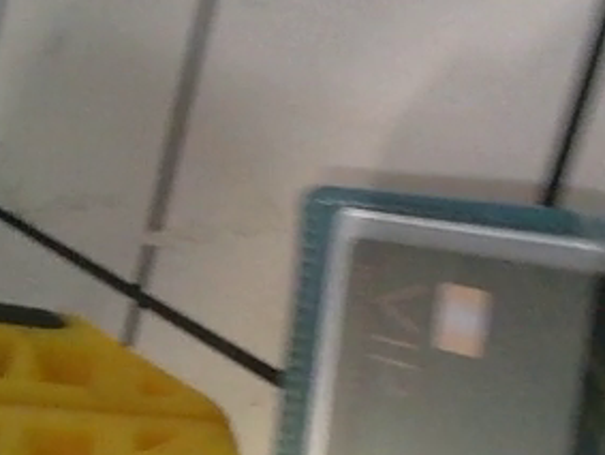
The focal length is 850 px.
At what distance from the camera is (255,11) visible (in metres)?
0.191

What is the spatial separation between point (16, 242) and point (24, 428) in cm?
13.8

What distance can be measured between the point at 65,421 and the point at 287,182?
7.2 centimetres

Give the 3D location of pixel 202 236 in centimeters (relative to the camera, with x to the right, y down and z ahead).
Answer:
(-2.3, 0.2, 19.8)

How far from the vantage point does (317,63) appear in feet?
0.578

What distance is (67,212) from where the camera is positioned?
0.779 ft

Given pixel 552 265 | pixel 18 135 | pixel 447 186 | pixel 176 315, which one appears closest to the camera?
pixel 552 265

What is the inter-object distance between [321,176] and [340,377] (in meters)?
0.042

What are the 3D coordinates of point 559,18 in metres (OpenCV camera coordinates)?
(0.042, -0.034, 0.139)

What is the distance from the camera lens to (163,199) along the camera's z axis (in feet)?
0.684

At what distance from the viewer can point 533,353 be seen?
12.7 centimetres

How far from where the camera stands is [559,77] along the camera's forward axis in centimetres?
13.8

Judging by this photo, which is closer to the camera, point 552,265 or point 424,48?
point 552,265

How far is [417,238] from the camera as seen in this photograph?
0.487ft

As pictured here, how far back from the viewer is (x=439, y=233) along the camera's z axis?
0.477 ft

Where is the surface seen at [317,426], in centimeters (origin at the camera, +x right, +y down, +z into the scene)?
(0.3, 3.8, 16.0)

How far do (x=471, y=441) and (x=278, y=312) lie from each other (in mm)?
59

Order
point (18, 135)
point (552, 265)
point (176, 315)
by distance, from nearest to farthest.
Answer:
point (552, 265), point (176, 315), point (18, 135)

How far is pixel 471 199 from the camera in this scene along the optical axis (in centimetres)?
14.7

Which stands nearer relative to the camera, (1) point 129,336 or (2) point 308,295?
(2) point 308,295

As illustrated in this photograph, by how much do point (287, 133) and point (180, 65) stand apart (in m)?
0.042

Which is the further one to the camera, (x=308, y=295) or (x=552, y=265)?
(x=308, y=295)

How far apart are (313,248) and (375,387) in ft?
0.115
